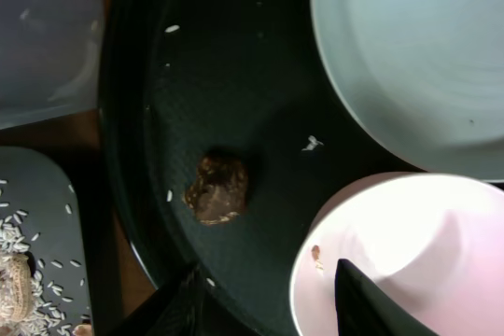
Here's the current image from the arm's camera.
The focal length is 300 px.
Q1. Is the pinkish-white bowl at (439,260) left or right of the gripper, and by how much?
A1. right: 99 mm

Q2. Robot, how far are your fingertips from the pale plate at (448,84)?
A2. 141 mm

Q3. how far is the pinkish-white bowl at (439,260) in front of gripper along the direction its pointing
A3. 64 mm

